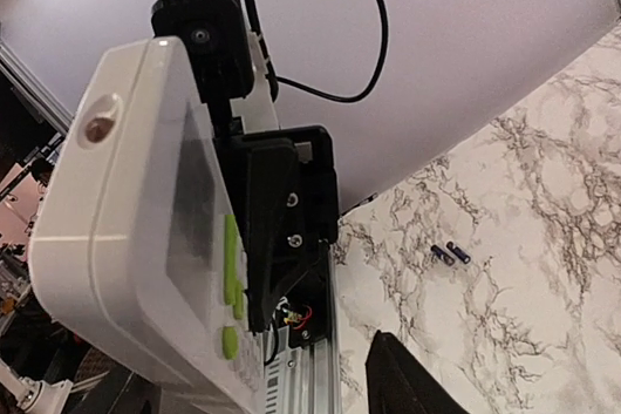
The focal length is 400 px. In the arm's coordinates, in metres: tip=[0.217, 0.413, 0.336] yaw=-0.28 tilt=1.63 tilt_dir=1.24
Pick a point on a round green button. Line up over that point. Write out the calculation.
Round green button: pixel (230, 334)
Spot straight below the gripper: (264, 357)
Offset right in the picture: about 0.002 m
Offset up in the picture: about -0.003 m
Picture right, in the arm's axes = (cos(yaw), sin(yaw)) = (cos(-0.28), sin(-0.28)) = (0.961, -0.276)
Picture up, in the arm's axes = (-sin(yaw), cos(yaw)) = (0.276, 0.961)
Move = offset right * picture right + offset up * picture up = 0.002 * (0.961, -0.276) + (-0.003) * (0.276, 0.961) = (0.001, -0.003) m
Goal = tip + move = (0.217, 0.413) + (0.001, -0.003) = (0.218, 0.410) m
Distance to move = sqrt(0.001^2 + (-0.003)^2) = 0.003 m
Lined up before moving (within 0.02 m)? 0.003 < 0.02, so yes
